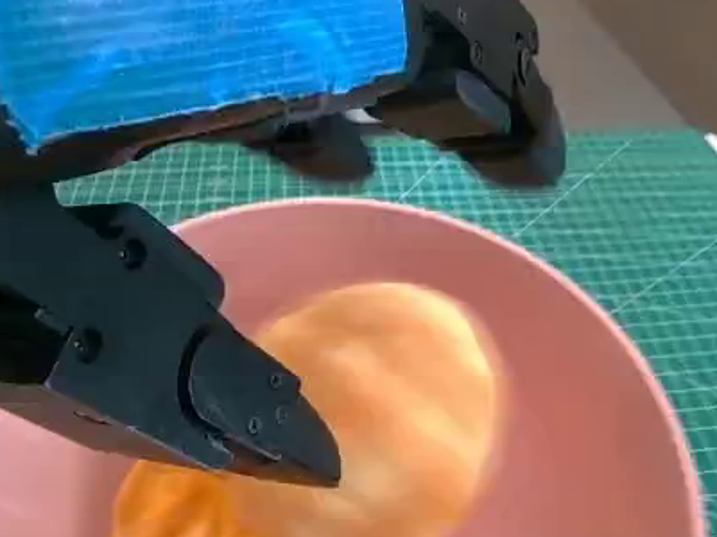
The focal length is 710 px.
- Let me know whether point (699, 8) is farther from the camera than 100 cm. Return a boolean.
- True
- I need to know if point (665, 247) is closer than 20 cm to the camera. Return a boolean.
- False
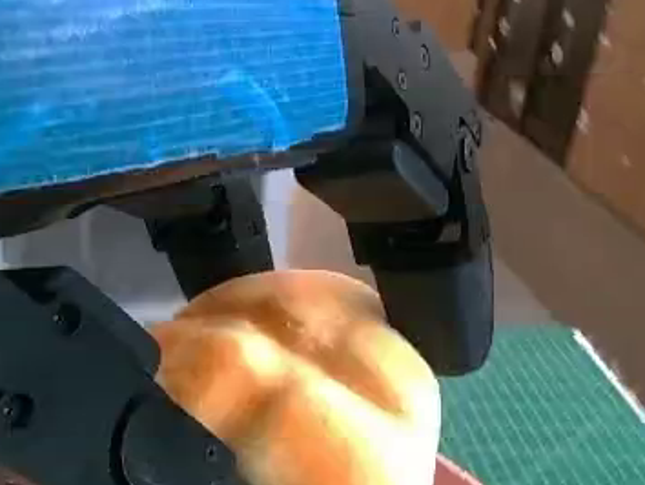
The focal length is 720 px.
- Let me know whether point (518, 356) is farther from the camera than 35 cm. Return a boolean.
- True
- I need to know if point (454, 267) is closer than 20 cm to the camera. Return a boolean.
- True
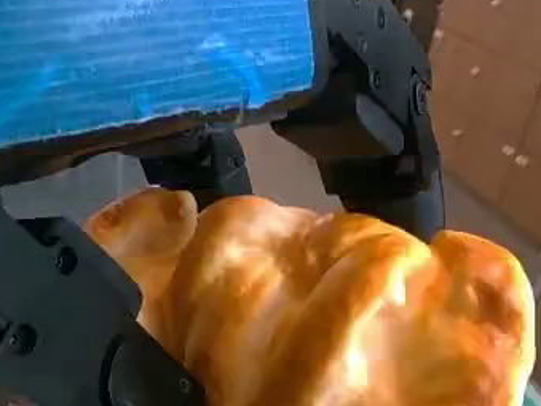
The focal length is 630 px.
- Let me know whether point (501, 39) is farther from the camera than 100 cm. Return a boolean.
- True
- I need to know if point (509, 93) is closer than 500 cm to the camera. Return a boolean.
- True
